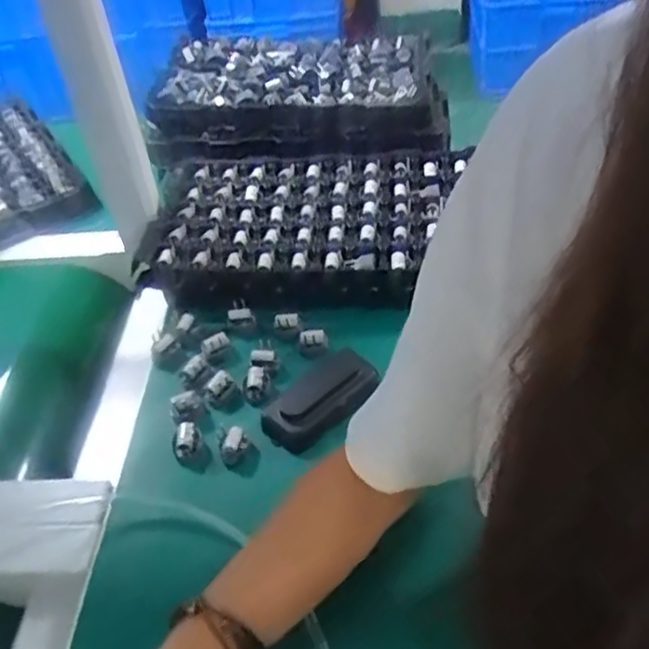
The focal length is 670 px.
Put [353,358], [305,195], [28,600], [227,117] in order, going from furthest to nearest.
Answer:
[227,117] → [305,195] → [353,358] → [28,600]

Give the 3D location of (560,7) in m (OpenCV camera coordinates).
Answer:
(0.717, -0.961, 2.042)

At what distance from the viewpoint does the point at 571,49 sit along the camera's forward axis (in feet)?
0.865

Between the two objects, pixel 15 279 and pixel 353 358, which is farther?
pixel 15 279

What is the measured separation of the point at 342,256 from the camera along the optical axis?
0.644m

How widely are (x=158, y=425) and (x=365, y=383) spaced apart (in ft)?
0.603

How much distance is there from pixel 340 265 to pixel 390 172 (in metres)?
0.150

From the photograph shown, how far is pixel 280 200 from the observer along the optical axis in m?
0.711

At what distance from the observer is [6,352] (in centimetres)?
80.8

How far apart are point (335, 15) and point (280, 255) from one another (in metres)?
1.774

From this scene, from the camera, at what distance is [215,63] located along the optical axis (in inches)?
33.67

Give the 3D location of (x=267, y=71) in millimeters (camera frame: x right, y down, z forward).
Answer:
(-72, -316, 840)

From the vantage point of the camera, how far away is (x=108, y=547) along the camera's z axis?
0.498 meters

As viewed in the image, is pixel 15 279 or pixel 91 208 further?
pixel 91 208

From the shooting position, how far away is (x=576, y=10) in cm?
205.4

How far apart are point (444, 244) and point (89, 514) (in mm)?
359

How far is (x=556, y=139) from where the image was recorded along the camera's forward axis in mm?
258

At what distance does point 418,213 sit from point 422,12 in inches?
77.01

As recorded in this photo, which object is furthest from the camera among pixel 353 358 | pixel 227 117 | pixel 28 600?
pixel 227 117

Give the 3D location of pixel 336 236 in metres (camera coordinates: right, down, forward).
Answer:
(0.012, -0.087, 0.665)

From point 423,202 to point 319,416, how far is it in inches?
10.29

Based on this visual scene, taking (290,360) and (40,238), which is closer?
(290,360)

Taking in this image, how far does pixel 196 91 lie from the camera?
0.812 meters
